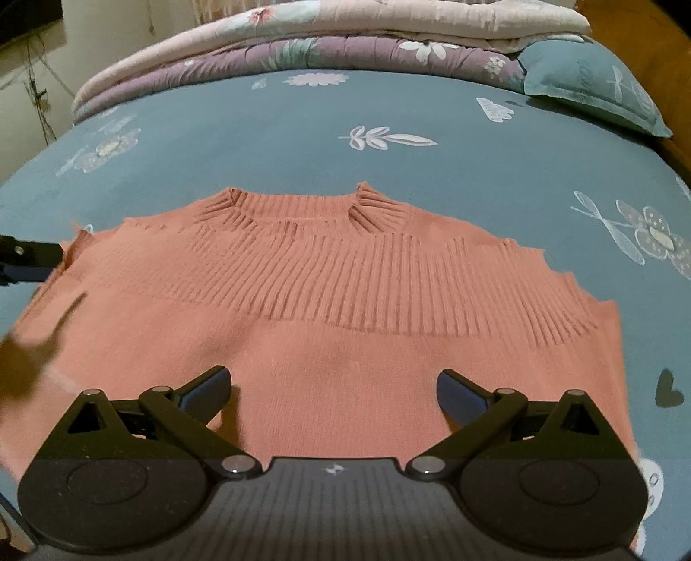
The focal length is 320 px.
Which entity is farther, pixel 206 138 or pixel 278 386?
pixel 206 138

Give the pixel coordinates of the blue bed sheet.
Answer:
[302,129]

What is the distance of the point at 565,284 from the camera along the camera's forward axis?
18.5cm

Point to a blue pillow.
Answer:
[595,82]

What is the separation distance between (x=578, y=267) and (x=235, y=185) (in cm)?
34.3

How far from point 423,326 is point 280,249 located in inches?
4.52

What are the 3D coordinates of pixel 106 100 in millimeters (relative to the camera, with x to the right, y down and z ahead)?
(-884, -753, 820)

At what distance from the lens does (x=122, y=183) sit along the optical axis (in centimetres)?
35.9

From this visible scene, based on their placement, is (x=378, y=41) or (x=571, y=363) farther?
(x=378, y=41)

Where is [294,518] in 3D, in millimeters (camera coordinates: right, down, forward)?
(-7, 36, 42)

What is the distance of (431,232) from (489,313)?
0.084m

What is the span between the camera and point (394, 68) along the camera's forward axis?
64.5 cm

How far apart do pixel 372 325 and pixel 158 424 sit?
0.422 feet

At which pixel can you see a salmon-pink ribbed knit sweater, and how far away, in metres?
(345,311), 0.185 metres

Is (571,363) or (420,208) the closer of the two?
(571,363)

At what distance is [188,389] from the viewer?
0.316 feet

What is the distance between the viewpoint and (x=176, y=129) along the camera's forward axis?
0.473 m

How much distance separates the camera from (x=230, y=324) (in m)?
0.176

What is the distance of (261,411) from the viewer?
0.143 metres

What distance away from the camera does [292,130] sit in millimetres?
401
